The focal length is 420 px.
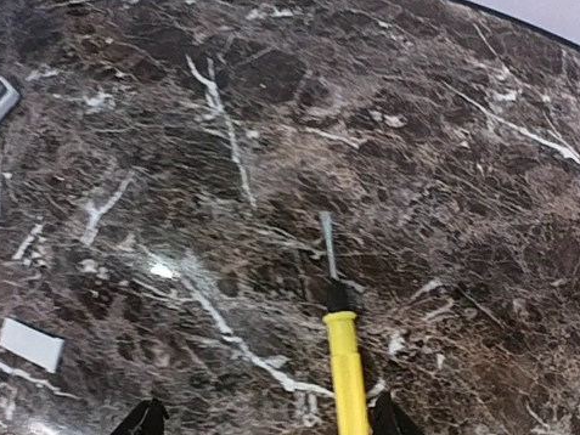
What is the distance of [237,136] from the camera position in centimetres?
31.5

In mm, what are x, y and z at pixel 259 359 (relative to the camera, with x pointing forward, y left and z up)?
(251, 19, -89)

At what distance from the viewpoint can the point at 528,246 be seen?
260 mm

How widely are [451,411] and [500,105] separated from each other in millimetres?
237

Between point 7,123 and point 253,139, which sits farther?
point 7,123

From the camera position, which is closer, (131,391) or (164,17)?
(131,391)

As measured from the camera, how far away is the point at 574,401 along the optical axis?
21.6 centimetres

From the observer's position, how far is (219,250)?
281 millimetres

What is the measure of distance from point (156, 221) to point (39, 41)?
12.15 inches

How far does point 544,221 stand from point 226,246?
9.04 inches

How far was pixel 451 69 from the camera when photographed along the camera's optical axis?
32.2 centimetres

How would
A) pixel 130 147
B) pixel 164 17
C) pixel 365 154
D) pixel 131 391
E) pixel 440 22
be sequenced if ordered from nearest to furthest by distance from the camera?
pixel 131 391, pixel 365 154, pixel 130 147, pixel 440 22, pixel 164 17

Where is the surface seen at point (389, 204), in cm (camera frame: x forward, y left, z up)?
(28.2, -6.9, 0.9)

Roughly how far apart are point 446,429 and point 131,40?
1.411ft

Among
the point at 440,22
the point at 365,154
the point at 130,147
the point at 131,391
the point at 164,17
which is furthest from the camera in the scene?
the point at 164,17

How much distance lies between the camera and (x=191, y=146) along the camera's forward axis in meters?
0.316

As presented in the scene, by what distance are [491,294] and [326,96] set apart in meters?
0.194

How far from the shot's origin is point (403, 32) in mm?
343

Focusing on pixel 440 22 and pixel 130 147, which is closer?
pixel 130 147

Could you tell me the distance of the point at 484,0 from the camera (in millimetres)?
364

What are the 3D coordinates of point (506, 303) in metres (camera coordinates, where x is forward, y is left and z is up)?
(0.248, -0.144, -0.057)

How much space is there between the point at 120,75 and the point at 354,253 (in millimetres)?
270

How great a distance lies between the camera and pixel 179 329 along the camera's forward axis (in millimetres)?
262
